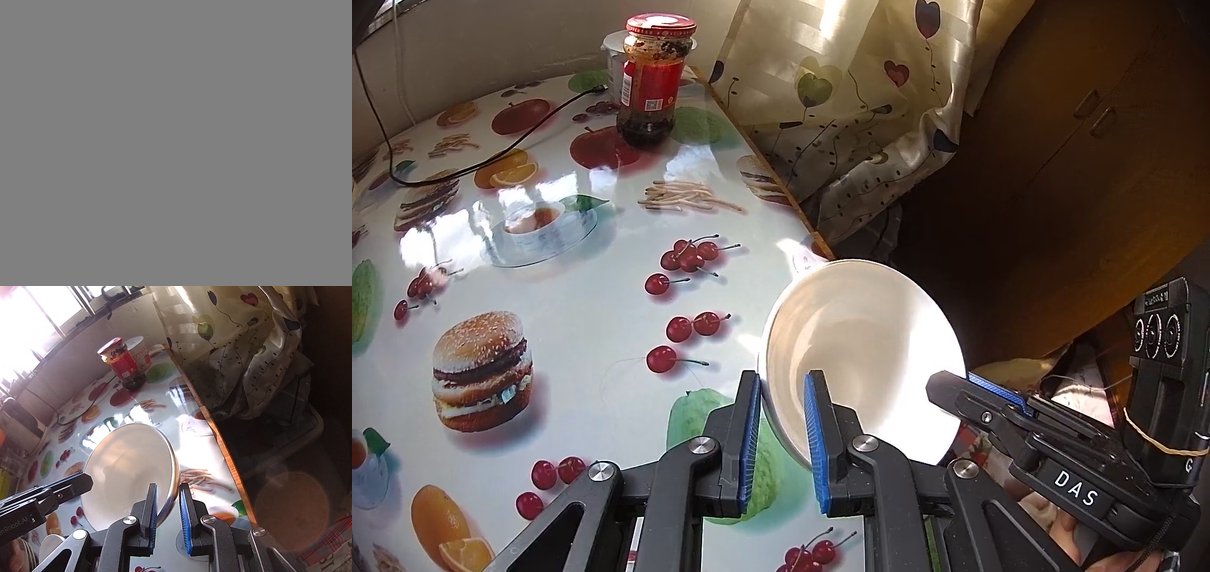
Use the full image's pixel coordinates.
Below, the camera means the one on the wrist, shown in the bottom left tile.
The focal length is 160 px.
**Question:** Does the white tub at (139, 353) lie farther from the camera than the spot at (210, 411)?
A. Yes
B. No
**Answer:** B

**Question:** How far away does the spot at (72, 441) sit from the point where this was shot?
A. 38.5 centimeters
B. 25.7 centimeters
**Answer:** A

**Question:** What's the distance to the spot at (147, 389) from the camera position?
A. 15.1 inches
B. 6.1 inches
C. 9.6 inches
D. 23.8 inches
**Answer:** A

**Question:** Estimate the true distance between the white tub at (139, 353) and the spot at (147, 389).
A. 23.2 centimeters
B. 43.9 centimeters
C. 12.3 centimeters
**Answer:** C

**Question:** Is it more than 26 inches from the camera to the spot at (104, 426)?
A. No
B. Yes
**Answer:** A

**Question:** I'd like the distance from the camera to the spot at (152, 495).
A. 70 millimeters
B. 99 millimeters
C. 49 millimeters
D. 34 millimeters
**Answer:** B

